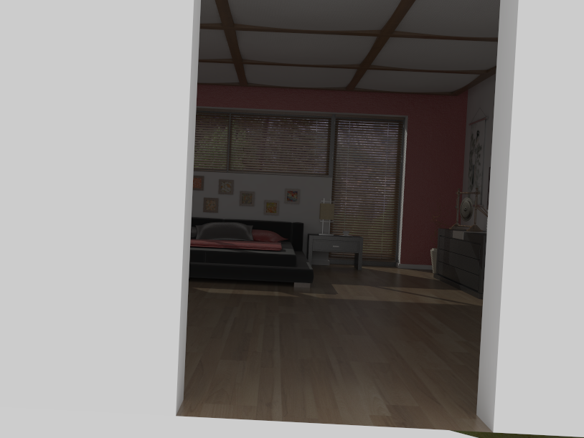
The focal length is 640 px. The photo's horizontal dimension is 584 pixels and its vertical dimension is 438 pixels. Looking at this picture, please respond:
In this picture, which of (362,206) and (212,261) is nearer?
(212,261)

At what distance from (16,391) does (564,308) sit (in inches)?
82.3

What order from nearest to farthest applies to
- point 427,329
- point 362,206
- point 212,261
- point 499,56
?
point 499,56
point 427,329
point 212,261
point 362,206

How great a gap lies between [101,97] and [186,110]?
321mm

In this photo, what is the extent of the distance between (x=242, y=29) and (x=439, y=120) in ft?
13.1

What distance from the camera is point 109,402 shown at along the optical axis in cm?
239

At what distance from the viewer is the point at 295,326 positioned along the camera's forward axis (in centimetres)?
428

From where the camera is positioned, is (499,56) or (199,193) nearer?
(499,56)

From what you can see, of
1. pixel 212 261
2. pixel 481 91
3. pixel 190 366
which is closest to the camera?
pixel 190 366

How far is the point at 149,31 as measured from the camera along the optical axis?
2.36 meters

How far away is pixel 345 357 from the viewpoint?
349cm

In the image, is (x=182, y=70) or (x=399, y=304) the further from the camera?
(x=399, y=304)

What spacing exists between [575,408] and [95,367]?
182cm

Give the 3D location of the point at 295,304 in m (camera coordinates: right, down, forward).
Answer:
(0.03, 0.70, 5.22)

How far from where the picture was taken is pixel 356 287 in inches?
255

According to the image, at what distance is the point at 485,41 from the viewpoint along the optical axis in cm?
579

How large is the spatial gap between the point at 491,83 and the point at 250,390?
20.3 ft

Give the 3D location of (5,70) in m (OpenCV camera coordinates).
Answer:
(-1.07, -0.56, 2.35)

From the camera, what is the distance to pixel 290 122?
8922mm

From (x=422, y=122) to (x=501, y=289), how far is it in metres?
6.65

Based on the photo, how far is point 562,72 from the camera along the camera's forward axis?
2.40 m

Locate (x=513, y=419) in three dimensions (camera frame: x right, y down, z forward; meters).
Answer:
(0.83, 0.75, 2.43)

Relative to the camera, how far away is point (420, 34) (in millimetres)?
5677
